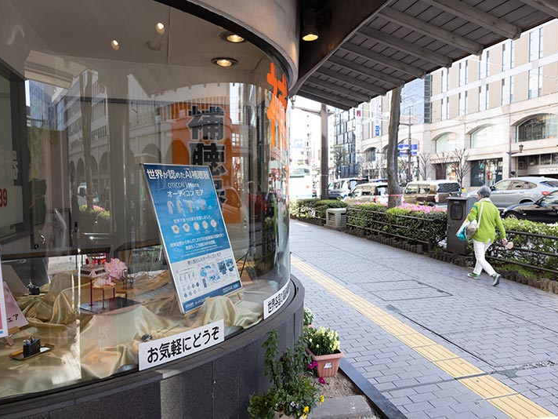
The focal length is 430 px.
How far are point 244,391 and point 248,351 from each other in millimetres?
268

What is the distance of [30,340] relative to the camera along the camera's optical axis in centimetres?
274

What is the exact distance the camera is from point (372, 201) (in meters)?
23.6

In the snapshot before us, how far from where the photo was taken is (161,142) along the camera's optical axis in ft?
20.6

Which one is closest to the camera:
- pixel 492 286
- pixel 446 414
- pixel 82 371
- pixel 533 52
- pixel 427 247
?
pixel 82 371

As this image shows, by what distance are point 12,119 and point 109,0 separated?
7.94ft

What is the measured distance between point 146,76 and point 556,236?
713 centimetres

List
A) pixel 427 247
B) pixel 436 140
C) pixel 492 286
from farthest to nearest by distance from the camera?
pixel 436 140, pixel 427 247, pixel 492 286

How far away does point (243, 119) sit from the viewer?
4.63 m

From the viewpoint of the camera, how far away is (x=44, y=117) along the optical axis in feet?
19.3

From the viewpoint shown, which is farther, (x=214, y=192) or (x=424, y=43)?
(x=424, y=43)

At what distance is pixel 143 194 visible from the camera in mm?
4768

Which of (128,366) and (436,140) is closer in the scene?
(128,366)

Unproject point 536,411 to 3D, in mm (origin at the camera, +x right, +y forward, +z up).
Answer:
(2022, 3287, -1585)

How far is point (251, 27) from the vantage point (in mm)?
3374

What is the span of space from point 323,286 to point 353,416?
4.21m

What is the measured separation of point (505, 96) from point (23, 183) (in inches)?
1745

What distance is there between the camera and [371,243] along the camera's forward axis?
12.2m

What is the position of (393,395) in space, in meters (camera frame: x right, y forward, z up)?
(0.98, 3.60, -1.58)

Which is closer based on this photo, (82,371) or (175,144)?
(82,371)

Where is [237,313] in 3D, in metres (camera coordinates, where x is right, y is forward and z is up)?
(-0.32, 3.33, -0.81)

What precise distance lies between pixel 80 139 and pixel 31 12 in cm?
181

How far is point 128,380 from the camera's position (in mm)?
2456
